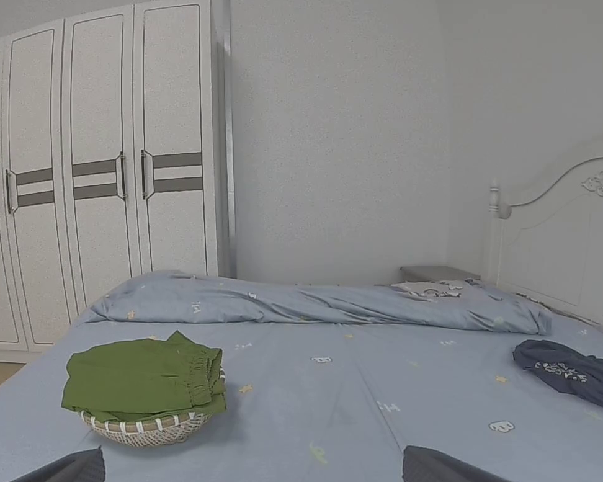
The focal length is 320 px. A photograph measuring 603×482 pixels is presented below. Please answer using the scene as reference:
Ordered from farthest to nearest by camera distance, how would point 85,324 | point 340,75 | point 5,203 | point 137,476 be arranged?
point 340,75
point 5,203
point 85,324
point 137,476

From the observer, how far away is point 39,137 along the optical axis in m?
1.332

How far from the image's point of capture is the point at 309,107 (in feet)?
6.894

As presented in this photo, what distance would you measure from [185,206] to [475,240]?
1752mm

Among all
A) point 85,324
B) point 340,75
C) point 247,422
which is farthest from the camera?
point 340,75

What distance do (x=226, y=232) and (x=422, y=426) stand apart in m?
1.713

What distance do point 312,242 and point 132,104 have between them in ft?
4.468

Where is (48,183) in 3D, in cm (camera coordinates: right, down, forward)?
(-129.1, -34.7, 136.2)

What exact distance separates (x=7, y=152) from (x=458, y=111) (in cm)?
279.2

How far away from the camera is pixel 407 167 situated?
2244 mm

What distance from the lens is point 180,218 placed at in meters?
1.514

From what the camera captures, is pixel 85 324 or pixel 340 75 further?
pixel 340 75

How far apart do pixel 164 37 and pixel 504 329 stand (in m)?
1.930

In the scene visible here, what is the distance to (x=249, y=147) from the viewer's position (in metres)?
2.057

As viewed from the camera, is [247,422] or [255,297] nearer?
[247,422]

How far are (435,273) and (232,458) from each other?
1855 mm

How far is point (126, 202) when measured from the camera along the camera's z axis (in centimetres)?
145.5

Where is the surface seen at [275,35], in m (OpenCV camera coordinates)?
(-0.133, -1.392, 2.019)

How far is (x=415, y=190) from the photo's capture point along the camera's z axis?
226.6cm

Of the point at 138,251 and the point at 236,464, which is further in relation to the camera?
the point at 138,251

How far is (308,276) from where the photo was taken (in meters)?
2.162

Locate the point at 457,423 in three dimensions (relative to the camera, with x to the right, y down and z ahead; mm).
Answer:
(308, 329, 528)

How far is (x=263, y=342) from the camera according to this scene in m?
0.887
